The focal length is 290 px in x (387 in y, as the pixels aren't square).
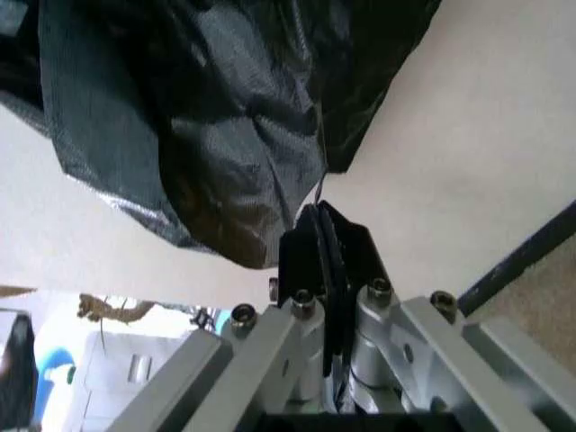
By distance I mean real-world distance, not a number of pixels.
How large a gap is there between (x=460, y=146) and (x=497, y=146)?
0.148 feet

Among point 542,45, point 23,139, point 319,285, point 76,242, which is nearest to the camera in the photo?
point 319,285

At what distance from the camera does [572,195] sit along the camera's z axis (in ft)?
1.35

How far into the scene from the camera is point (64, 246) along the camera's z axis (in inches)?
19.36

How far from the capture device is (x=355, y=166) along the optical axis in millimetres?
380

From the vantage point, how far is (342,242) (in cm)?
11.2

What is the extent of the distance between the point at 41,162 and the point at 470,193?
1.891ft

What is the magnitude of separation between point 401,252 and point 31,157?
0.55 meters

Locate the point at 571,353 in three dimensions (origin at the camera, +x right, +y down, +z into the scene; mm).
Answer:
(450, 159, 453)

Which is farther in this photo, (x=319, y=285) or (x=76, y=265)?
(x=76, y=265)

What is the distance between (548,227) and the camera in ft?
1.50

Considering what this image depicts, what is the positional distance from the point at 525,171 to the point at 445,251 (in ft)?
0.52

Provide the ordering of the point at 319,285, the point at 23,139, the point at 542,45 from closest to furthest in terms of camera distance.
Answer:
the point at 319,285, the point at 542,45, the point at 23,139

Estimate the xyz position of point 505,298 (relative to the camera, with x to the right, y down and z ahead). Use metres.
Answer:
(0.433, 0.118, 0.564)

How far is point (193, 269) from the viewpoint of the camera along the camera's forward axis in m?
0.55

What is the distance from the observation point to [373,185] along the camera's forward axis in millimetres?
402

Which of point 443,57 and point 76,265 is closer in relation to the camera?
point 443,57

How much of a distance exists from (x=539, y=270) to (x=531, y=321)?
7.0 centimetres

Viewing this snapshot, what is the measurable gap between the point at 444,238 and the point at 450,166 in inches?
5.43

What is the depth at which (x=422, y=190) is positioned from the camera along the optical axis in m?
0.41

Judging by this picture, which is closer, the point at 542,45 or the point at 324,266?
the point at 324,266

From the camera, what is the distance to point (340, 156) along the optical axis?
32.4 centimetres

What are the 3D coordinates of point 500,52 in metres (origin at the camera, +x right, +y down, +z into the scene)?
(0.212, -0.121, 0.282)
